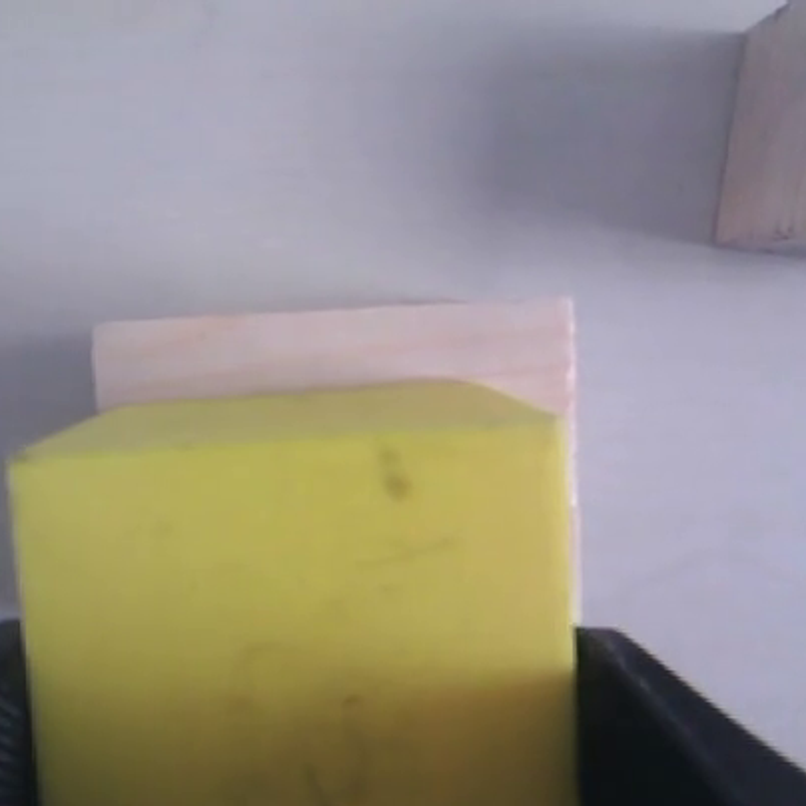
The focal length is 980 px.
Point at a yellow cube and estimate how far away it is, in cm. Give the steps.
Pixel: (298, 599)
Edge pixels: (31, 685), (571, 662)
Apparent size = sqrt((571 - 31)**2 + (685 - 662)**2) = 540 px
Actual size ~ 5.7 cm
Depth = focal length * actual size / apparent size = 980 * 5.7 / 540 = 10.3 cm
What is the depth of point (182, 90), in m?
0.23
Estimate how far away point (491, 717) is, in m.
0.11
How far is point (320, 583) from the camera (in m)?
0.10
